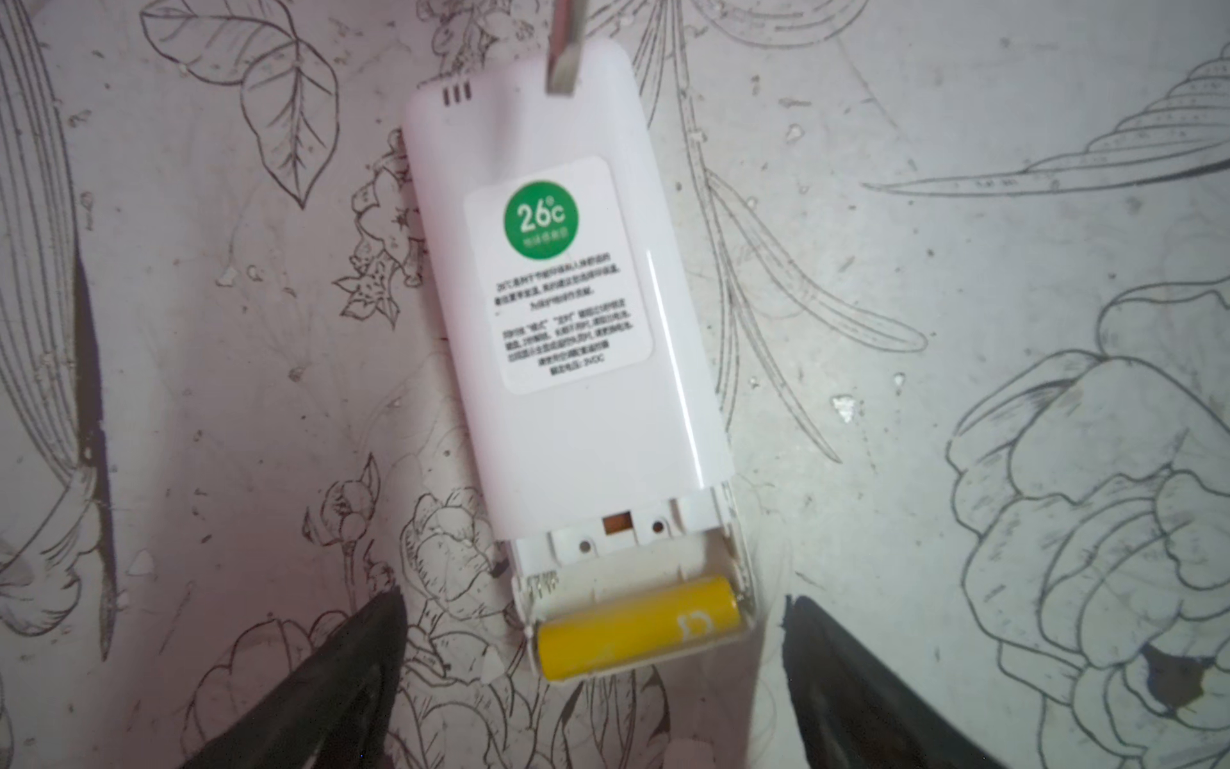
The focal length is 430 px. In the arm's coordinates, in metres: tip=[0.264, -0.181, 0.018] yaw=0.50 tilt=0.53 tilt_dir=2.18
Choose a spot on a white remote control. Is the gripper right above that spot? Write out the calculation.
White remote control: at (565, 300)
Spot straight below the gripper: (587, 625)
Offset right in the image ≈ -0.004 m
Offset up in the image ≈ 0.066 m
Image right, in the arm's axes = (cos(yaw), sin(yaw)) = (cos(0.50), sin(0.50)) = (0.878, 0.479)
Image up, in the arm's axes = (-sin(yaw), cos(yaw)) = (-0.479, 0.878)
Move = offset right × image right + offset up × image up = -0.004 × (0.878, 0.479) + 0.066 × (-0.479, 0.878) = (-0.035, 0.056) m
New position = tip + move = (0.264, -0.181) + (-0.035, 0.056) = (0.229, -0.125) m
Length of the move = √((-0.035)² + 0.056²) = 0.066 m
Lined up (within 0.02 m)? 0.066 ≥ 0.02, so no
